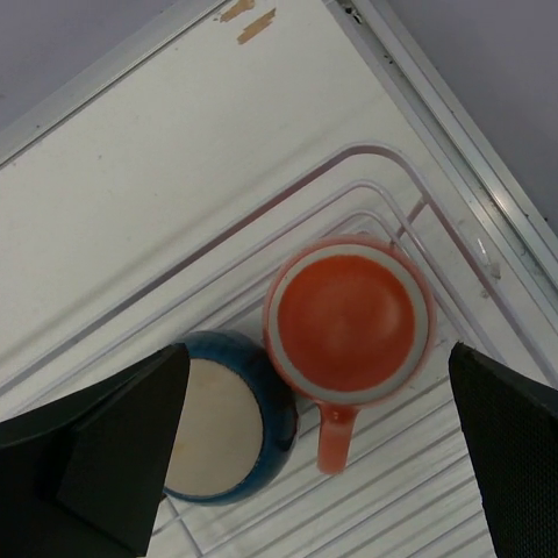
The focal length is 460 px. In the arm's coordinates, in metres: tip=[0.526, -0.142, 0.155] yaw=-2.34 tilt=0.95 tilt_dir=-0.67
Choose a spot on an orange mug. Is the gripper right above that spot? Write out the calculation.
Orange mug: pixel (350, 314)
Where the gripper would land: (321, 339)
Gap right in the picture ≈ 0.011 m
Gap up in the picture ≈ 0.009 m
Picture right, in the arm's axes = (cos(yaw), sin(yaw)) = (cos(-2.34), sin(-2.34)) = (-0.696, -0.718)
Picture up, in the arm's axes = (-sin(yaw), cos(yaw)) = (0.718, -0.696)
Move = gap right * picture right + gap up * picture up = 0.011 * (-0.696, -0.718) + 0.009 * (0.718, -0.696) = (-0.001, -0.014) m
Goal = tip + move = (0.526, -0.142) + (-0.001, -0.014) = (0.525, -0.156) m
Length of the move = sqrt((-0.001)^2 + (-0.014)^2) = 0.014 m
Lined up (within 0.02 m)? 0.014 < 0.02, so yes
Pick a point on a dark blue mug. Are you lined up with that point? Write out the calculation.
Dark blue mug: pixel (236, 433)
Where the gripper would land: (321, 339)
Gap right in the picture ≈ -0.043 m
Gap up in the picture ≈ -0.045 m
Picture right, in the arm's axes = (cos(yaw), sin(yaw)) = (cos(-2.34), sin(-2.34)) = (-0.696, -0.718)
Picture up, in the arm's axes = (-sin(yaw), cos(yaw)) = (0.718, -0.696)
Move = gap right * picture right + gap up * picture up = -0.043 * (-0.696, -0.718) + (-0.045) * (0.718, -0.696) = (-0.002, 0.062) m
Goal = tip + move = (0.526, -0.142) + (-0.002, 0.062) = (0.524, -0.080) m
Length of the move = sqrt((-0.002)^2 + 0.062^2) = 0.062 m
Lined up (within 0.02 m)? 0.062 >= 0.02, so no
